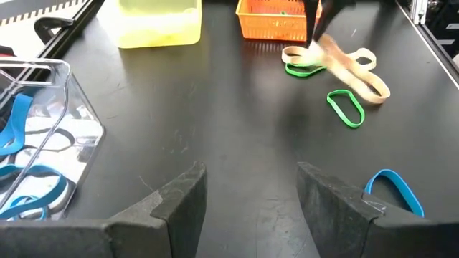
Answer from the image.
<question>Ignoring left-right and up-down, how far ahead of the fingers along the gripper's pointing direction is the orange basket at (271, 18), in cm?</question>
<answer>36.4 cm</answer>
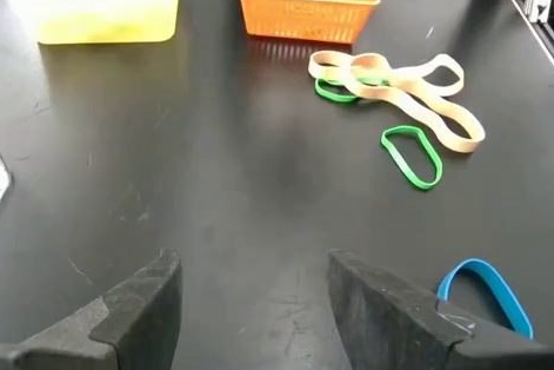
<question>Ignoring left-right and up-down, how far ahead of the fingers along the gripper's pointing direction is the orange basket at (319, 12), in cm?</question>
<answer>36.4 cm</answer>
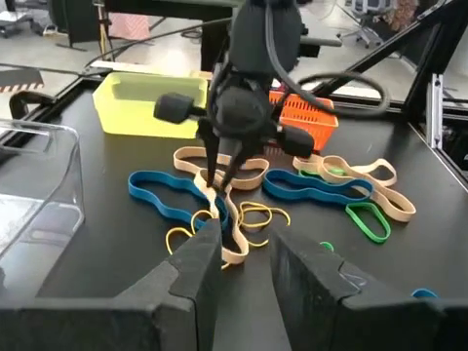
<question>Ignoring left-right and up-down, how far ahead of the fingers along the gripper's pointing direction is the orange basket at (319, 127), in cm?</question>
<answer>42.0 cm</answer>
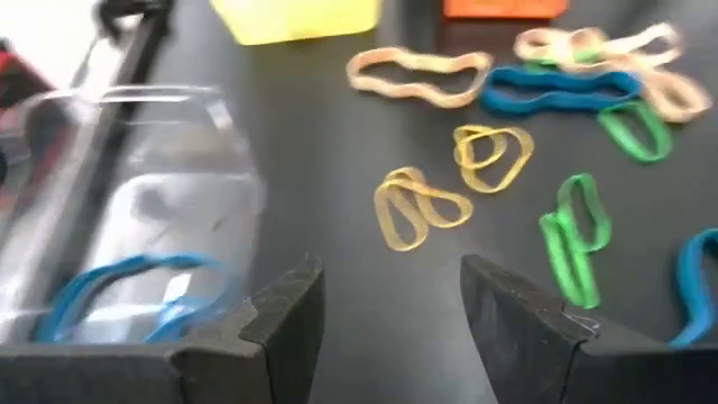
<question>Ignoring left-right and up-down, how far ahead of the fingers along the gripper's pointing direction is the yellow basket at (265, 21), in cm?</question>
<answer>36.3 cm</answer>
